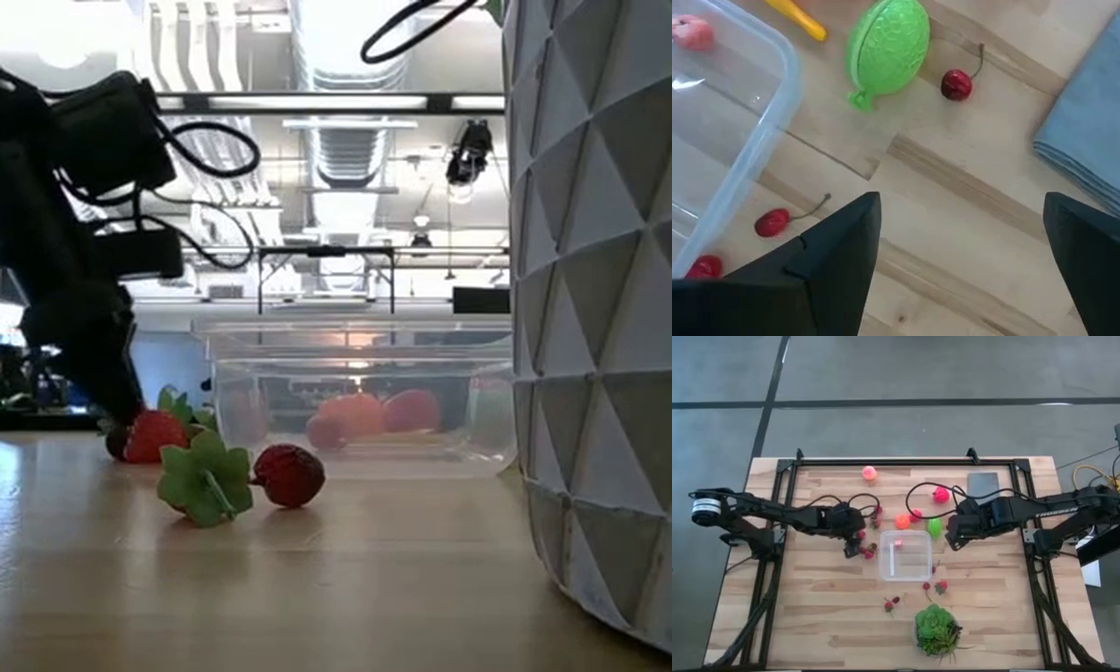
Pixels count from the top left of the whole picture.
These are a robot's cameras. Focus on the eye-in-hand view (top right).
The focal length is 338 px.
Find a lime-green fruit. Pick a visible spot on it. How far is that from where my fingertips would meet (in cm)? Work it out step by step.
Where the fingertips would meet: at (973, 207), depth ~ 10.9 cm
Lime-green fruit: at (887, 36), depth ~ 21.4 cm
Ahead = object depth - fingertip depth = 21.4 - 10.9 = 10.5 cm
Right of the fingertips ~ -4.5 cm
Down from the fingertips ~ -9.0 cm
Straight-line distance = sqrt(ahead**2 + right**2 + down**2) = sqrt(10.5**2 + (-4.5)**2 + (-9.0)**2) = 14.5 cm
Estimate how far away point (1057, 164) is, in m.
0.248
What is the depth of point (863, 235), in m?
0.085
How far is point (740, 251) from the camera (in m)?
0.252
